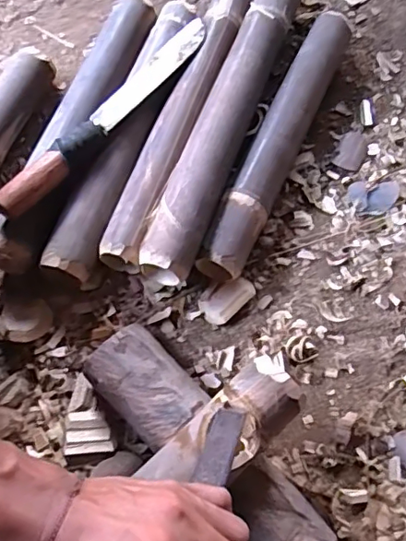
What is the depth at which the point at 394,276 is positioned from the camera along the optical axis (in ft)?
1.932

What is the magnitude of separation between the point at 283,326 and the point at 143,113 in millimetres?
289

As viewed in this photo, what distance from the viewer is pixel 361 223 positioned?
0.614 m

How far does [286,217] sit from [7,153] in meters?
0.338

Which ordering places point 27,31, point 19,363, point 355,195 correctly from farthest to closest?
point 27,31 > point 355,195 > point 19,363

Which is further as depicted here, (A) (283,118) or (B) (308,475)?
(A) (283,118)

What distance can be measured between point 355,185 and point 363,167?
0.104ft

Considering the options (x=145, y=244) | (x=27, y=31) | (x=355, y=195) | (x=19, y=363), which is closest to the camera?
(x=145, y=244)

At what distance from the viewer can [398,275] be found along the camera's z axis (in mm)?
591

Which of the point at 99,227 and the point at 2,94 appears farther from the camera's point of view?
the point at 2,94

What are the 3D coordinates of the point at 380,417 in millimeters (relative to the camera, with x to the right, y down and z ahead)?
(178, 147, 536)

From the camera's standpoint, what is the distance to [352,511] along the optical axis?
0.510 metres

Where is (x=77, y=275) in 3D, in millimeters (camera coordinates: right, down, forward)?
(-130, 4, 560)

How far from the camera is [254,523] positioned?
0.462m

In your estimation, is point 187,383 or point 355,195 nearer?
point 187,383

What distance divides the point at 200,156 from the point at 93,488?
1.155ft

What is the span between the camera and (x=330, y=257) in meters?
0.600

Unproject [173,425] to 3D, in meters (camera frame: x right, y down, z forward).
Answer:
(-0.026, 0.140, 0.492)

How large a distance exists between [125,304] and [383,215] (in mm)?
312

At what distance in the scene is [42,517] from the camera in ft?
0.988

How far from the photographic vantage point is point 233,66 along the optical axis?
24.31 inches

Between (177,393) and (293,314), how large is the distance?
0.516ft

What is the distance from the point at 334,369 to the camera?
0.553 m
